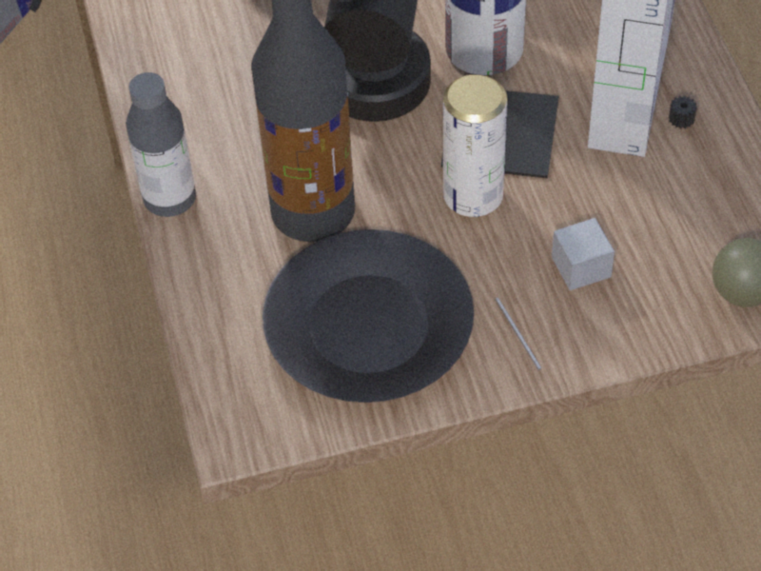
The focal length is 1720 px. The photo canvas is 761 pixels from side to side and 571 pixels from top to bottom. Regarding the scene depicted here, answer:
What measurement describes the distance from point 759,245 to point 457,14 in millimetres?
354

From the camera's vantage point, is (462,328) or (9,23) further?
(9,23)

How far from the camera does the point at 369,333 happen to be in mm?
1448

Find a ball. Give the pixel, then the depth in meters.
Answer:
(739, 272), 1.415 meters

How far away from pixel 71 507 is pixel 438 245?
90.9cm

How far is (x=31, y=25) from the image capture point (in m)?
2.744

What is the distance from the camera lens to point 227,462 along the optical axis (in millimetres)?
1384

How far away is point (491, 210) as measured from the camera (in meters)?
1.518

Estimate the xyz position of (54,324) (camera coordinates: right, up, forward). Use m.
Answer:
(-0.454, -0.055, 2.397)

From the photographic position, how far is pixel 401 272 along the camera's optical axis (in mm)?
1480

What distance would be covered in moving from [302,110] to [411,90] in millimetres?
222

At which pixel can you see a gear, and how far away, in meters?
(682, 112), 1.561 meters

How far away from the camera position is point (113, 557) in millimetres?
2182

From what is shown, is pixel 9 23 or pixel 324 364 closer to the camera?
pixel 324 364

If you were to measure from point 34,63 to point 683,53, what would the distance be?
1355mm

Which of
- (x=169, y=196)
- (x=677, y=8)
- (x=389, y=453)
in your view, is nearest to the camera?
(x=389, y=453)

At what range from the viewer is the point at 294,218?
1489 millimetres

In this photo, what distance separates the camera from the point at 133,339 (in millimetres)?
2379

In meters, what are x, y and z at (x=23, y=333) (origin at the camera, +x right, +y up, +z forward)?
(-0.497, -0.067, 2.391)
